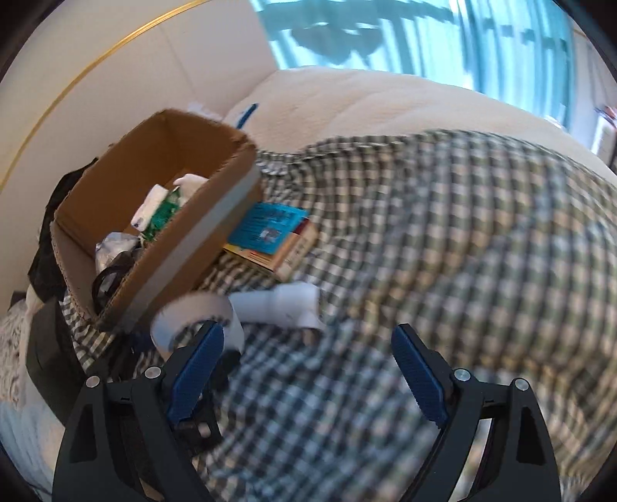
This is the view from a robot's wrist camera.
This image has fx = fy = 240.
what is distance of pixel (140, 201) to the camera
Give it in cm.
32.7 cm

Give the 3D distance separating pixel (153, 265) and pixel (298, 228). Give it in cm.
15.6 cm

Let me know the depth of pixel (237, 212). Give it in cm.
25.8 cm

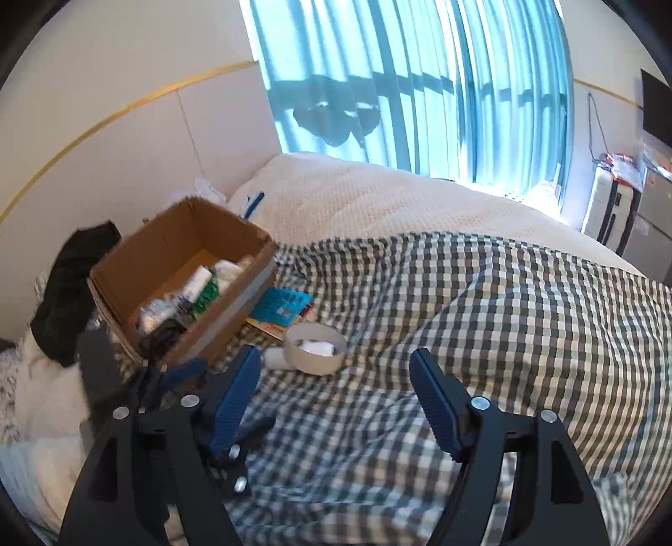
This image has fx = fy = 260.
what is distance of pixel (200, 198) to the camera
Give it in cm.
42.1 cm

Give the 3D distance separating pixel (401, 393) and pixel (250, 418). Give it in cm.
18.7 cm

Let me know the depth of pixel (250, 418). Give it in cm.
28.1 cm

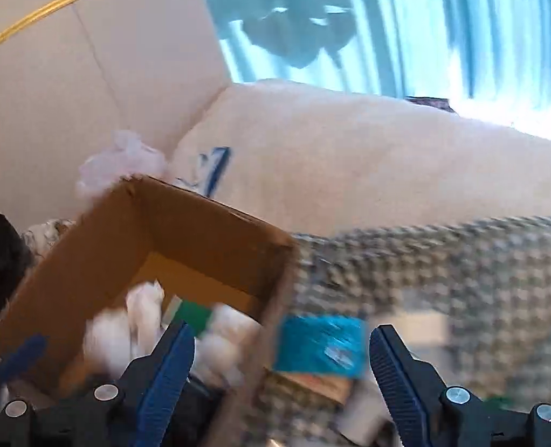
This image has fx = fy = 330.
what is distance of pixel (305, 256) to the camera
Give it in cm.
39.8 cm

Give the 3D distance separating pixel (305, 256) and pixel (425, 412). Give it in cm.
33.5 cm

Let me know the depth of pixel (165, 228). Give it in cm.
38.5 cm

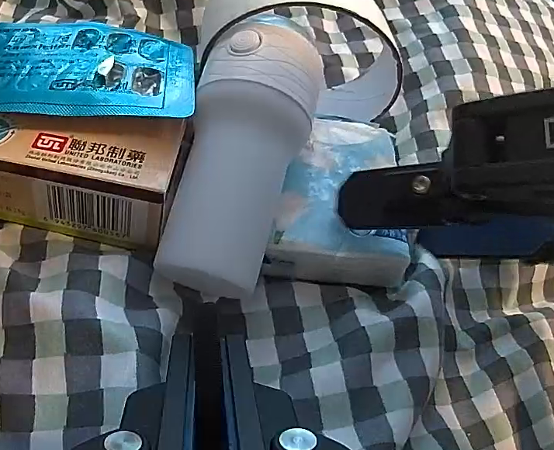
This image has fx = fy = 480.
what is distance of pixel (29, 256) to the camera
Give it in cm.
14.3 cm

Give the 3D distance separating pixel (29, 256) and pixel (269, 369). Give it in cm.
8.7 cm

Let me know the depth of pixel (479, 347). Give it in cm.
17.3 cm

